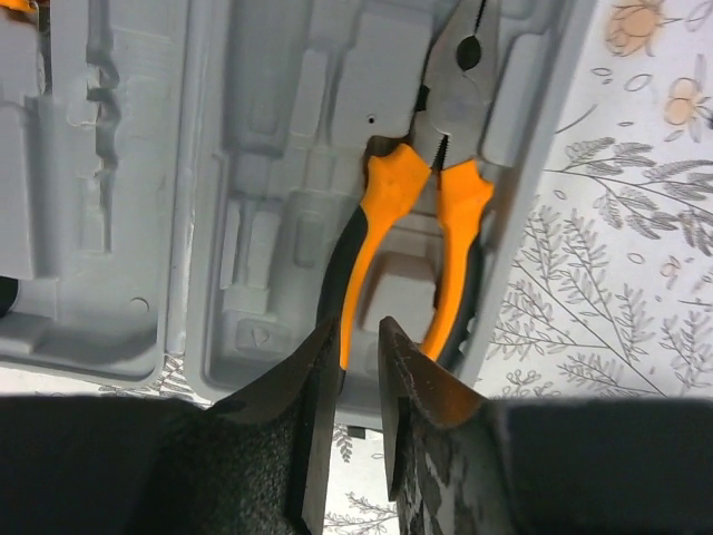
what is distance of point (368, 70) to the camera
I need it in millimetres. A rough figure will do. Just the number. -> 149
Find out if point (593, 194) is farther than 100 mm from the camera
Answer yes or no. -> Yes.
Of point (616, 217) and point (436, 22), which is a longer way from the camera? -> point (616, 217)
Straight-line distance, point (436, 22) to point (613, 298)? I need it in millimetres. A rough figure will do. Just the number. -> 141
Distance of point (613, 298) from the lens? I need it in millimetres. A rough figure will do. Just the number. -> 197
How far is it from point (368, 70) over to point (645, 383)? I need it in millimetres. A rough figure will do. Just the number. -> 195
Which is the closer of the two, point (269, 112) or point (645, 383)? -> point (269, 112)
